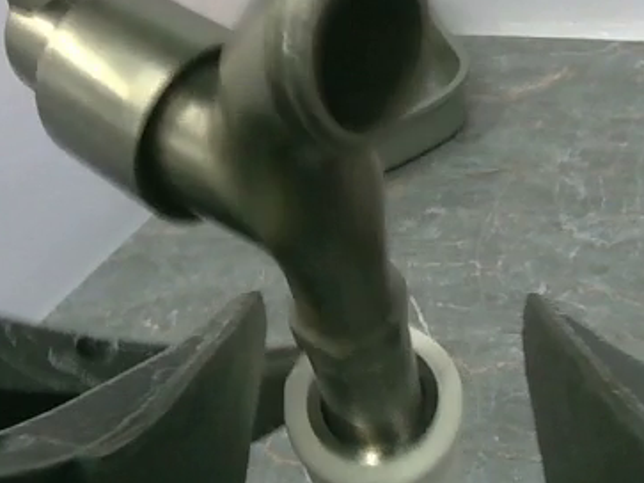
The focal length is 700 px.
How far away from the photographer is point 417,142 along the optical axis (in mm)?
637

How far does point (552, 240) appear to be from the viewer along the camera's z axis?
515mm

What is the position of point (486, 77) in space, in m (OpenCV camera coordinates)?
(0.174, -0.174, 0.713)

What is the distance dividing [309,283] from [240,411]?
33 mm

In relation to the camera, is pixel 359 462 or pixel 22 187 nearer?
pixel 359 462

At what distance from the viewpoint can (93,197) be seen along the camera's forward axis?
0.796m

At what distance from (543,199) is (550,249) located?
2.26 inches

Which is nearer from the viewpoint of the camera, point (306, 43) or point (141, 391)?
point (306, 43)

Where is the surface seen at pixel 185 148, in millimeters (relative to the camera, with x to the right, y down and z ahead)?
(-18, -13, 95)

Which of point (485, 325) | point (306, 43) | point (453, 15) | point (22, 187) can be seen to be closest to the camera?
point (306, 43)

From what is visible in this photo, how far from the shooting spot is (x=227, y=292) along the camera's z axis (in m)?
0.621

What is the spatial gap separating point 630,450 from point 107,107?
3.18 inches

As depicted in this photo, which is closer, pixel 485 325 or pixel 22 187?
pixel 485 325

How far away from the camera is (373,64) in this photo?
2.90 inches

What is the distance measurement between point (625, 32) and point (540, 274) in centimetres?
33.4

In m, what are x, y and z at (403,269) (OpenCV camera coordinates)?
(0.066, 0.022, 0.556)

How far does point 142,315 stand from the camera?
0.645 metres

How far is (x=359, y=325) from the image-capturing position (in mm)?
112

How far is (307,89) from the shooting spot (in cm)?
7.1

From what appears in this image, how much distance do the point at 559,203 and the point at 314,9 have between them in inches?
20.12

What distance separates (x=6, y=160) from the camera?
0.720 m

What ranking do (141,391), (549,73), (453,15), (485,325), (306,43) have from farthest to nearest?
1. (453,15)
2. (549,73)
3. (485,325)
4. (141,391)
5. (306,43)

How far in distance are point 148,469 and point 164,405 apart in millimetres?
12
